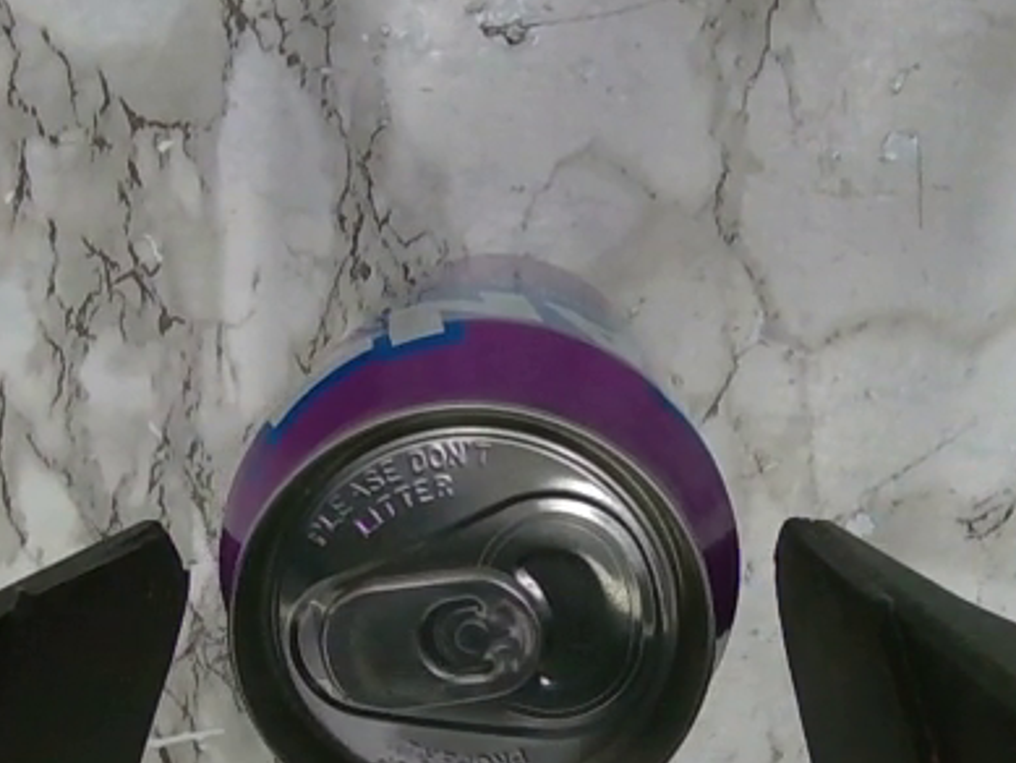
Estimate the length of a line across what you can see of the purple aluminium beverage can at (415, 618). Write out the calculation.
Real span ≈ 6.1 cm
Opposite edges: (258, 730), (690, 426)
Apparent span = √((690 - 258)² + (730 - 426)²) = 528 px
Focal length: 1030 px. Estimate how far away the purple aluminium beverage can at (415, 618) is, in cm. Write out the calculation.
Depth = focal length · real span / apparent span = 1030 · 6.1 / 528 = 11.9 cm
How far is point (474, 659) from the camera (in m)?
0.114
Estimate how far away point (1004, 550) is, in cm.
23.2
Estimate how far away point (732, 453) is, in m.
0.227
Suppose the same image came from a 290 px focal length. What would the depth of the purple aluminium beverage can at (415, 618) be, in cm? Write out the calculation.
Depth = focal length · real span / apparent span = 290 · 6.1 / 528 = 3.4 cm
